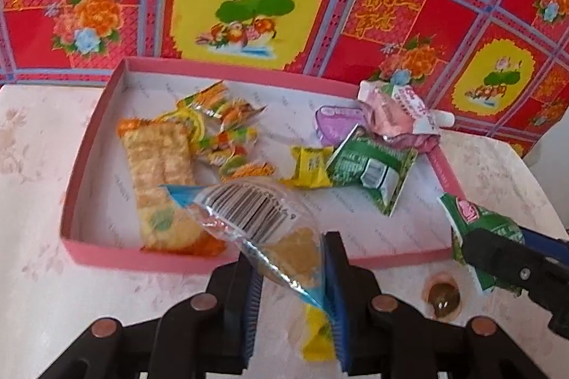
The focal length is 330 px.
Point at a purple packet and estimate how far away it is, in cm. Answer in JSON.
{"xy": [334, 121], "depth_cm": 27.8}
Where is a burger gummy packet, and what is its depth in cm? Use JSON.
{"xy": [253, 213], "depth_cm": 10.0}
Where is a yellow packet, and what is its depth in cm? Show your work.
Position in the image: (309, 172)
Opposite edges: (306, 188), (308, 147)
Apparent size = sqrt((308 - 306)^2 + (188 - 147)^2) = 41 px
True size ≈ 3.1 cm
Depth = focal length * true size / apparent size = 330 * 3.1 / 41 = 25.0 cm
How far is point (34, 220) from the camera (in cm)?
16.0
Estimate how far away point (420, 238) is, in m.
0.240
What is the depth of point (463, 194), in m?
0.241
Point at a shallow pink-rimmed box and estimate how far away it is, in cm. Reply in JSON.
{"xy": [98, 215], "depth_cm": 17.9}
